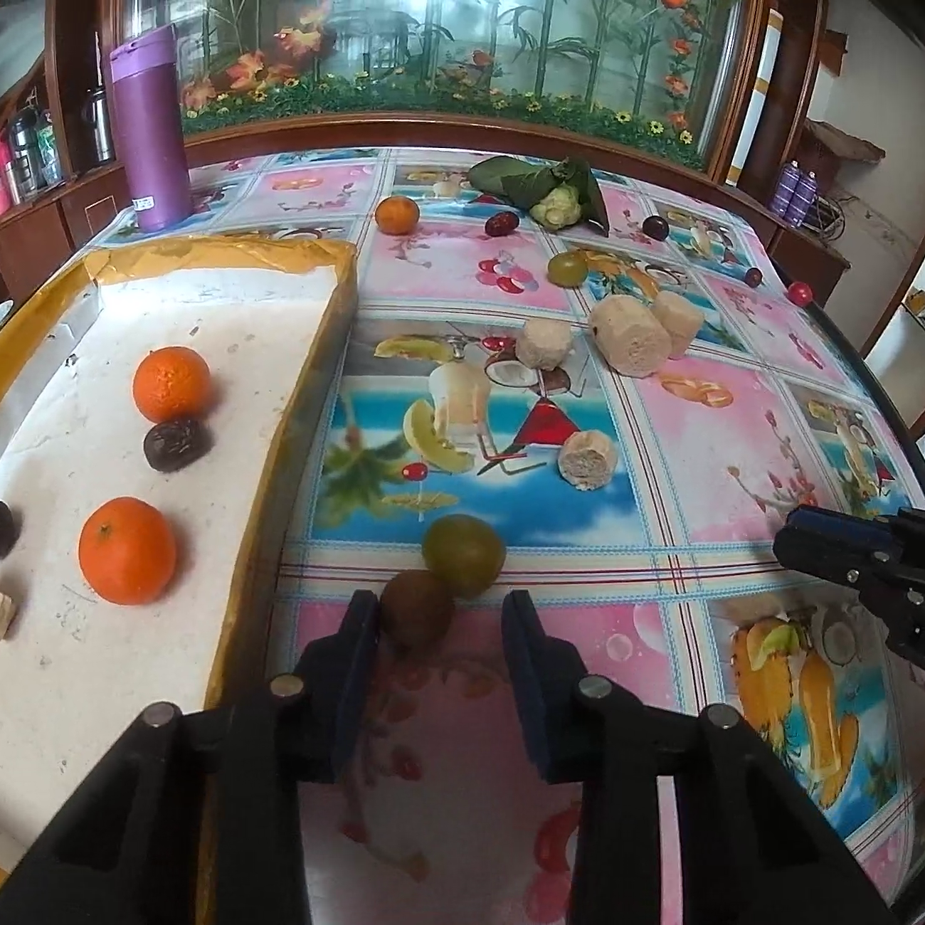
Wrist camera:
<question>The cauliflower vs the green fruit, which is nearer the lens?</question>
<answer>Of the cauliflower and the green fruit, the one in front from the camera's view is the green fruit.</answer>
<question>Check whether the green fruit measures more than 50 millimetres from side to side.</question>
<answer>No</answer>
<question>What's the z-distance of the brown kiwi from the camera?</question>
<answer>The depth of the brown kiwi is 115 millimetres.</answer>
